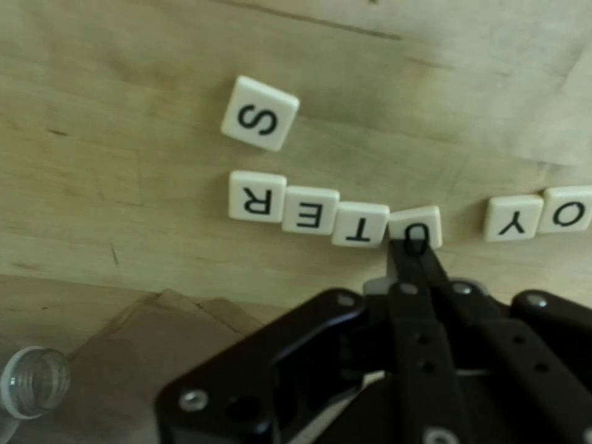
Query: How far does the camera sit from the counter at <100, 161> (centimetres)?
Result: The counter at <100, 161> sits about 15.1 cm away.
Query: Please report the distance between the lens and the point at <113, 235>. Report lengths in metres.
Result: 0.174 m from the camera.
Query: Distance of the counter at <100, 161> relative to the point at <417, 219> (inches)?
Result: 4.3 in or so.
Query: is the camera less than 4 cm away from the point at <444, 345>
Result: No
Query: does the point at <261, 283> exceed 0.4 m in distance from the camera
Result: No
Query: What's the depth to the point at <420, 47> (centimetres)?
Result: That's 12.3 cm.
